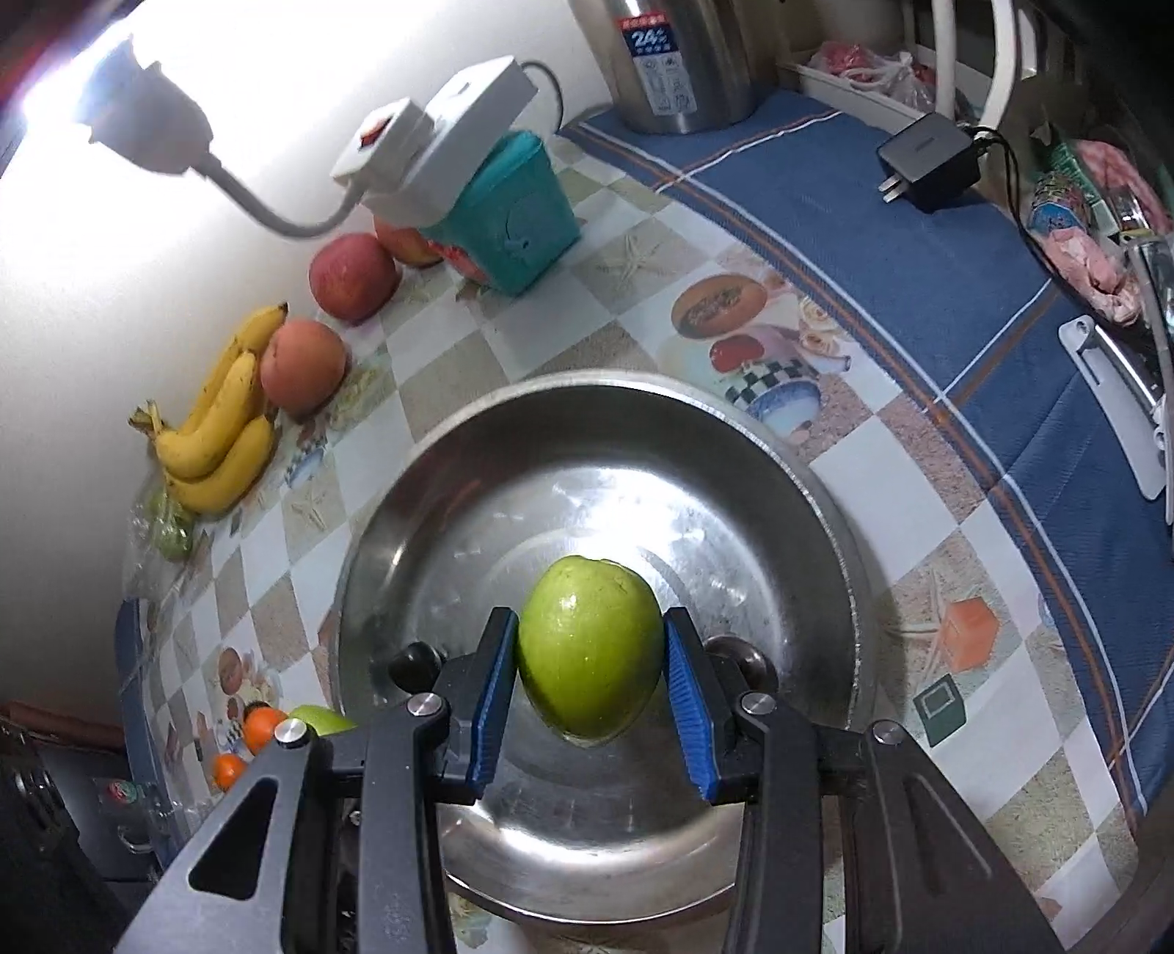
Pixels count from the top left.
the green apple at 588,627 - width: 3.6 centimeters
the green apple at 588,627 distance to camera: 10.0 centimeters
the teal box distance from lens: 21.4 centimeters
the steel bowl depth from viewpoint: 19.3 centimeters
